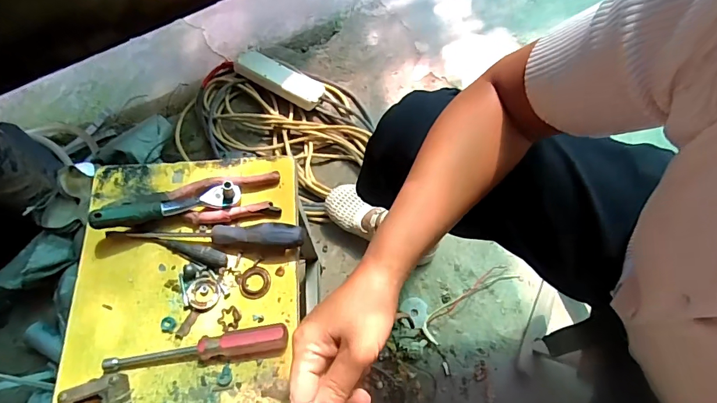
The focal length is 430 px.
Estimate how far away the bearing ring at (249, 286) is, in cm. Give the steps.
Edges: (255, 265), (255, 299)
Actual size across the view ≈ 3.6 cm
Apparent size = 299 - 265 = 34 px
Distance = focal length × actual size / apparent size = 430 × 3.6 / 34 = 45.5 cm
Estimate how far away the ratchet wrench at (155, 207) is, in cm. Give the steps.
Edges: (88, 222), (241, 191)
Actual size across the view ≈ 16.9 cm
Apparent size = √((241 - 88)² + (222 - 191)²) = 156 px
Distance = focal length × actual size / apparent size = 430 × 16.9 / 156 = 46.6 cm
